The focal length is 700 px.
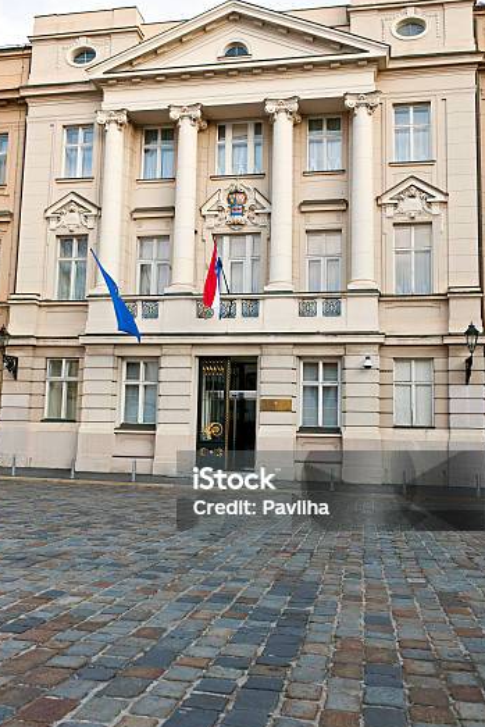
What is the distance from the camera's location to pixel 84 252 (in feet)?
81.6

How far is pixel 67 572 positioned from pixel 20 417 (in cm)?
1793

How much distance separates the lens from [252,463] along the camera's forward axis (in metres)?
22.6

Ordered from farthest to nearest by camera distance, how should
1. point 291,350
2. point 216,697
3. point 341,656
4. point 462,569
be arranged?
1. point 291,350
2. point 462,569
3. point 341,656
4. point 216,697

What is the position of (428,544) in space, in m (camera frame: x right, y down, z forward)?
(2.65, 2.57, 10.07)

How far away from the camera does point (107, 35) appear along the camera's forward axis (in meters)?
25.3

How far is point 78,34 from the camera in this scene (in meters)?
25.5

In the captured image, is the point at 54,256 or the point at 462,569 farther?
the point at 54,256

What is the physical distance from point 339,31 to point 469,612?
2115cm

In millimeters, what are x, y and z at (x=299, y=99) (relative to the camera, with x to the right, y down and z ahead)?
(1888, -8752, 23090)

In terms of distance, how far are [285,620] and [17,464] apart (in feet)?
66.0

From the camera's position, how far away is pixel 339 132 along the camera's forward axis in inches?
945

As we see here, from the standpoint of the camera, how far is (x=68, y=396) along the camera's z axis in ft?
80.0

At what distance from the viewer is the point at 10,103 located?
26246mm

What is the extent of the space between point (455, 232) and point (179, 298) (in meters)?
9.04

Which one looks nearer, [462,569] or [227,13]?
[462,569]

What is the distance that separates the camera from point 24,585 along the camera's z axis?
6511mm

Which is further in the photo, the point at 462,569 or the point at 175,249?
the point at 175,249

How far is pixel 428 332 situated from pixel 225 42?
40.0 feet

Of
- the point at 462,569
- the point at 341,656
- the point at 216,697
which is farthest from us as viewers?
the point at 462,569

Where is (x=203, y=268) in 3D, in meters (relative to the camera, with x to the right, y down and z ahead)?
(-1.32, -3.21, 23.78)

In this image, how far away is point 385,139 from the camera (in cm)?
2328

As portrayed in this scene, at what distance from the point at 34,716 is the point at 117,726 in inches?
17.3
